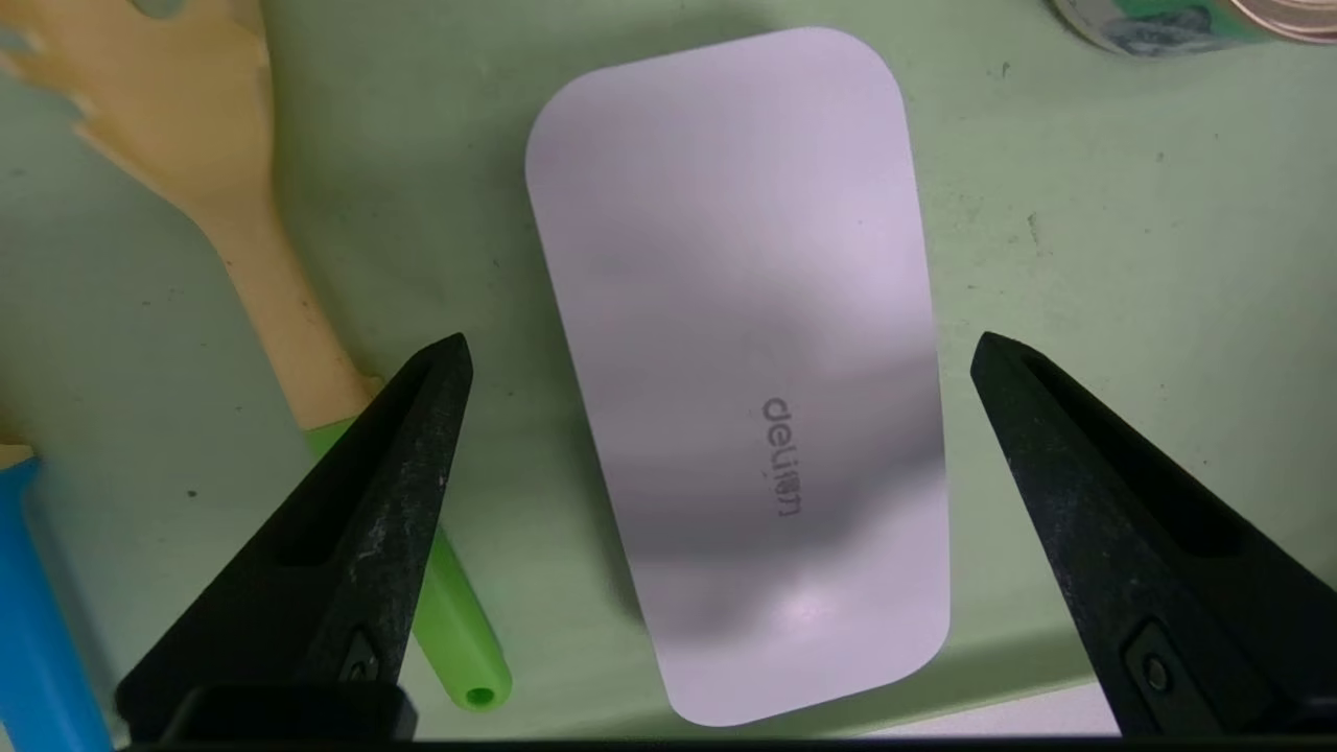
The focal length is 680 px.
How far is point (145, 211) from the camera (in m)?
0.121
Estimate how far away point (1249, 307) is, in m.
0.154
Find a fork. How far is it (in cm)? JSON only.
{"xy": [261, 292], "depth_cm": 11.6}
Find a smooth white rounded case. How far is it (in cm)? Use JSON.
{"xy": [742, 367], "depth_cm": 11.3}
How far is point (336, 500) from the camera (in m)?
0.083
